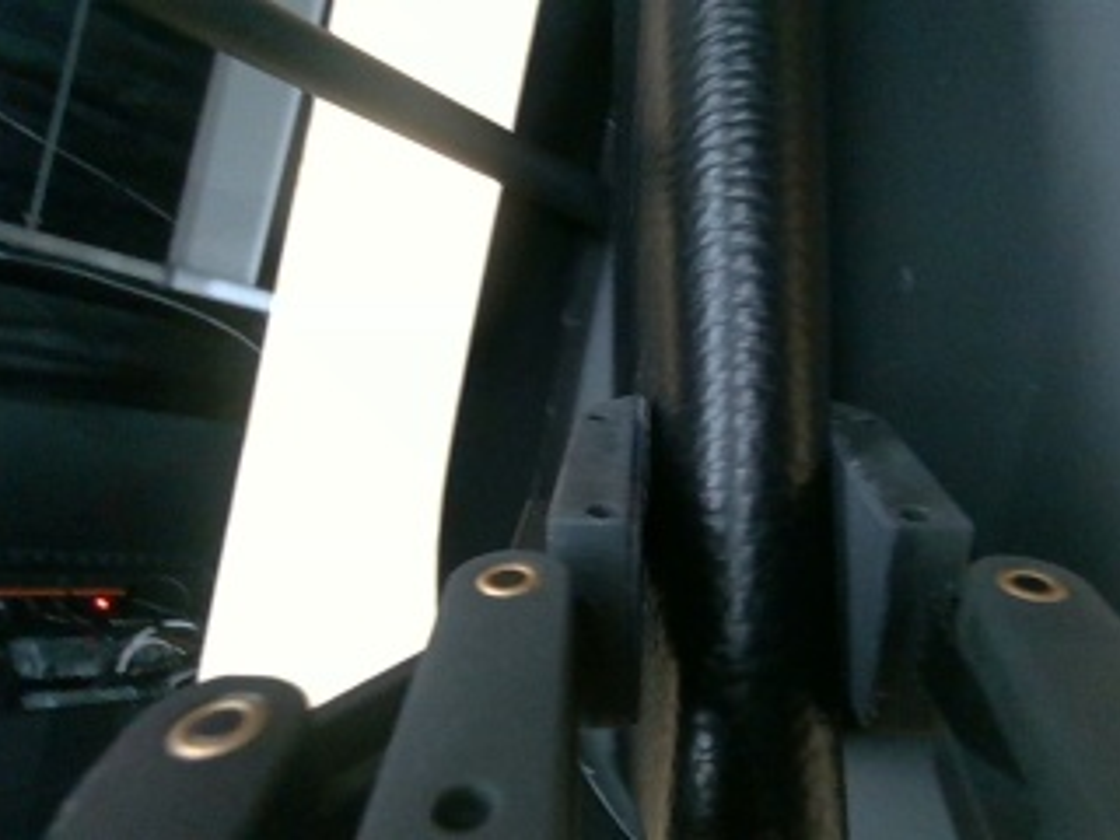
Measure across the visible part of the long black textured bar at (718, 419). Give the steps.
Physical size ≈ 2.2 cm
Edge pixels: (656, 421), (824, 418)
Size in pixels = √((824 - 656)² + (421 - 418)²) = 168 px
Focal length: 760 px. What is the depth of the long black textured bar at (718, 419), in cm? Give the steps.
Depth = focal length · physical size / size in pixels = 760 · 2.2 / 168 = 10.0 cm
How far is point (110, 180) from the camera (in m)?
1.313
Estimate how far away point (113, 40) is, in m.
1.297
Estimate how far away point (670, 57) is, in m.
0.124
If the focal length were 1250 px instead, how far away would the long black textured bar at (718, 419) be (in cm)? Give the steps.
Depth = focal length · physical size / size in pixels = 1250 · 2.2 / 168 = 16.4 cm
